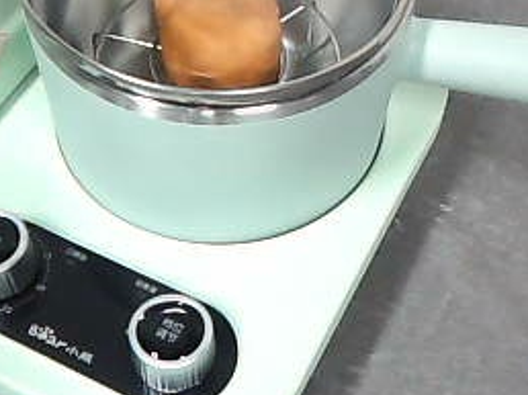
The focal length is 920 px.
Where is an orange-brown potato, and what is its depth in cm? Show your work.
Position in the image: (217, 7)
Edges: (157, 16), (274, 1)
Apparent size = √((274 − 157)² + (16 − 1)²) = 118 px
Real size ≈ 4.7 cm
Distance from the camera = focal length × real size ÷ apparent size = 920 × 4.7 ÷ 118 = 36.6 cm
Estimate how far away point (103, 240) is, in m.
0.395
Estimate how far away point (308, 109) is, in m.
0.333
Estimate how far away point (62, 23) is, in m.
0.387
